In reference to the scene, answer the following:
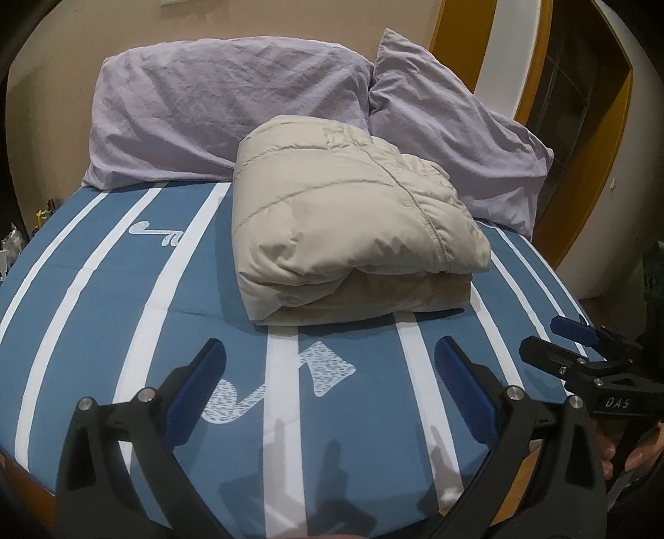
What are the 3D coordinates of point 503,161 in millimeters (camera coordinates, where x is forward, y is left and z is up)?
(500, -442, 280)

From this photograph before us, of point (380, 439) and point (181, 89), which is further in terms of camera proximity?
point (181, 89)

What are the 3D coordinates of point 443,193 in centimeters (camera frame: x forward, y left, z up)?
(25.4, -12.4, 8.5)

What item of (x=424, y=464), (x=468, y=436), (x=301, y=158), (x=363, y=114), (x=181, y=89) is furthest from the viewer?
(x=363, y=114)

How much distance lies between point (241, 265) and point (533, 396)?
1.177 ft

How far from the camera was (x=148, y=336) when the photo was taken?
18.7 centimetres

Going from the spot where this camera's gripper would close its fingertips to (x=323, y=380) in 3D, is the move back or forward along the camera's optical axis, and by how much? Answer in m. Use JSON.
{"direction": "forward", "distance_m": 0.072}

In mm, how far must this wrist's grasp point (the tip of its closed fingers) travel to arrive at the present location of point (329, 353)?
101

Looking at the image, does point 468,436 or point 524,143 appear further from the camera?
point 524,143

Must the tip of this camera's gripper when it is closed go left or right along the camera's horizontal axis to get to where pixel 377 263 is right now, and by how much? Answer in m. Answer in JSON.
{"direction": "right", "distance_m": 0.037}

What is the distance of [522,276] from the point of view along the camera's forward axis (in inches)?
16.30

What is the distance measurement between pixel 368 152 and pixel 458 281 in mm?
186

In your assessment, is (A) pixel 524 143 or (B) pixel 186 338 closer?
(B) pixel 186 338

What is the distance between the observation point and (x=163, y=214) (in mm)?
325

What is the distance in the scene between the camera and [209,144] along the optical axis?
38.2 centimetres

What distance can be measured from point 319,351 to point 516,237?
0.657m

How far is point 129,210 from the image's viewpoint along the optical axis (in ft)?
1.037

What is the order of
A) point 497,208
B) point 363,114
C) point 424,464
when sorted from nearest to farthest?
point 424,464
point 363,114
point 497,208

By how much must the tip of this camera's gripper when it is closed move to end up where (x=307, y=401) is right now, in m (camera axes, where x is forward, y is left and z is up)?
(0.054, 0.018, -0.069)

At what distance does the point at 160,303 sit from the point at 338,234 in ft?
0.623

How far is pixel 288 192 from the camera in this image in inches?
8.44

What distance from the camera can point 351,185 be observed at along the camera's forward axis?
0.706 ft

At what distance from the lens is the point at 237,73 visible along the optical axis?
33.0 cm

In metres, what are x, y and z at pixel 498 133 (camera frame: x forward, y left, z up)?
(0.473, -0.424, 0.347)

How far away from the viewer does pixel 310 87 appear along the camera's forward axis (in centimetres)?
38.6

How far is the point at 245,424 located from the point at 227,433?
16 millimetres

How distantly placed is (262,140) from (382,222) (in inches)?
7.60
